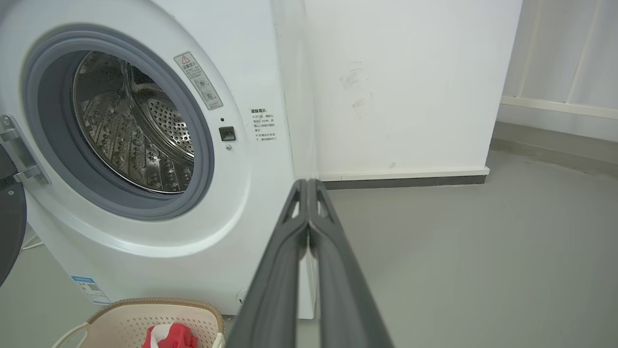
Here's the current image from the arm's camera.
Comparing point (559,178) and point (548,103), the more distant object is point (548,103).
Between point (475,314) and the pale skirting board near (405,174), the lens is nearest to point (475,314).
The vector from the pale skirting board near (405,174) to point (548,103) has a length of 915 millimeters.
Judging by eye, point (432,205) is 935 millimeters from the camera.
The distance between the lens and the white wall near (409,95) is 889 millimeters.
The straight-line distance between point (398,47) and the white wall near (409,95) is 171 millimeters.
